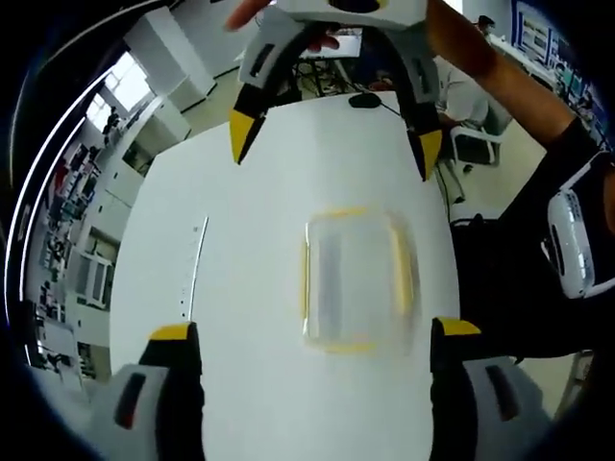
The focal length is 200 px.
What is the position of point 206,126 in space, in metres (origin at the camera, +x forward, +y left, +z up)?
(2.252, 1.470, 1.426)

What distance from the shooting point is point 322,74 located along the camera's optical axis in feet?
6.85

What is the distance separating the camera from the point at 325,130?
521mm

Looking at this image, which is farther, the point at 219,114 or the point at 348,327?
the point at 219,114

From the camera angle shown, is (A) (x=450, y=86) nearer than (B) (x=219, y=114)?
Yes

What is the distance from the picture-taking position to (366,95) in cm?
52.0

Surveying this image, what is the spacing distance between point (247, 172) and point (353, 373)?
1.760ft

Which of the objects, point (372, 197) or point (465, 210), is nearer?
point (372, 197)

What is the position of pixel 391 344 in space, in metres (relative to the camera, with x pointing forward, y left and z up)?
(0.284, -0.133, -0.194)

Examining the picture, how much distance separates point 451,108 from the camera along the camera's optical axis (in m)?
0.62

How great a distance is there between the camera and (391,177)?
1.344 feet

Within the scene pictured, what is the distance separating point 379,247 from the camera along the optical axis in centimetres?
35.9

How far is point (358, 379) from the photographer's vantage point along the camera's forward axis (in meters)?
0.27

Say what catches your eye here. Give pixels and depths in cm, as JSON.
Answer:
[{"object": "storage box", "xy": [358, 280], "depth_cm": 34.4}, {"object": "white table", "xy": [269, 173], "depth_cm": 50.3}, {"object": "thin ruler-like strip", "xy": [196, 264], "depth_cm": 44.9}]

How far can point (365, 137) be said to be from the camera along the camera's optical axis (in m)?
0.47

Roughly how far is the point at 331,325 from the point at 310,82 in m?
2.73

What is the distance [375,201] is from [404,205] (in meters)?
0.06

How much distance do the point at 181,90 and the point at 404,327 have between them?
445.0cm
